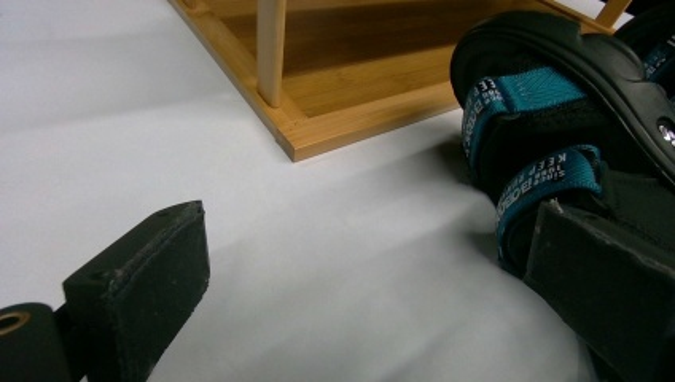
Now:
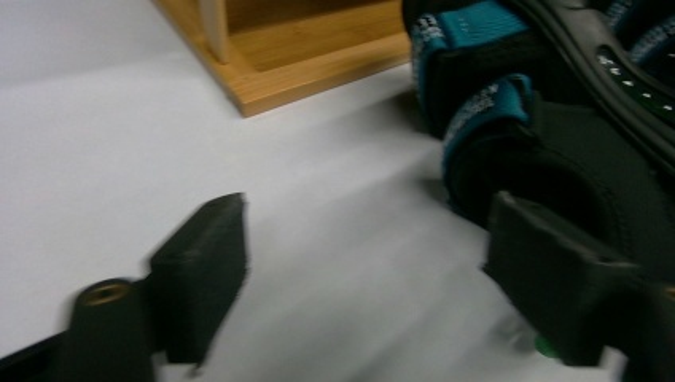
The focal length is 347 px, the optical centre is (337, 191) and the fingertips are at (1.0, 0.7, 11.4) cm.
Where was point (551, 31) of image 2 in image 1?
[611, 100]
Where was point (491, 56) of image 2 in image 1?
[549, 120]
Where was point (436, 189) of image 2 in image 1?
[485, 245]
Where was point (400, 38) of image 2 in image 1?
[440, 89]
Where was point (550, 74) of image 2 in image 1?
[609, 141]
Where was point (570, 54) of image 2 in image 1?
[631, 124]
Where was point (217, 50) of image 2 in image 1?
[268, 93]
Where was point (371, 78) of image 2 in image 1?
[413, 127]
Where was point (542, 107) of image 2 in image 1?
[610, 177]
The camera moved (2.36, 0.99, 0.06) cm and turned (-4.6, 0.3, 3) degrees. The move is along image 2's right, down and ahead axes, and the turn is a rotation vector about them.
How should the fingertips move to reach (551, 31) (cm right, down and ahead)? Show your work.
Match in image 1: (611, 100)
Lens distortion: small
Corrected for the turn = (611, 100) rotated by (4.6, -0.3, -3) degrees = (609, 55)
Disparity in x = 609 - 551 = 58 px
Pixels from centre = 609 - 337 = 272 px
Depth = (focal length * move right - pixels from centre * move ahead) / disparity = (347 * 2.36 - 272 * 0.06) / 58 = (818.92 - 16.32) / 58 = 802.6 / 58 = 13.8 cm
Right of the camera ≈ 8.6 cm
Down from the camera ≈ -6.5 cm
From the fingertips = (right, down, depth) - fingertips = (8.6, -6.5, 13.8) - (1.0, 0.7, 11.4) = (7.6, -7.2, 2.4) cm
Between the fingers? no
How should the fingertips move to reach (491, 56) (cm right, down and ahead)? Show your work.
Match in image 1: (549, 120)
Lens distortion: small
Corrected for the turn = (549, 120) rotated by (4.6, -0.3, -3) degrees = (546, 79)
Disparity in x = 546 - 491 = 55 px
Pixels from centre = 546 - 337 = 209 px
Depth = (focal length * move right - pixels from centre * move ahead) / disparity = (347 * 2.36 - 209 * 0.06) / 55 = (818.92 - 12.54) / 55 = 806.38 / 55 = 14.7 cm
Right of the camera = (x - centre x) * depth / focal length = (491 - 337) * 14.7 / 347 = 6.5 cm
Down from the camera = (y - centre y) * depth / focal length = (56 - 191) * 14.7 / 347 = -5.7 cm
From the fingertips = (right, down, depth) - fingertips = (6.5, -5.7, 14.7) - (1.0, 0.7, 11.4) = (5.5, -6.4, 3.3) cm
Between the fingers? no
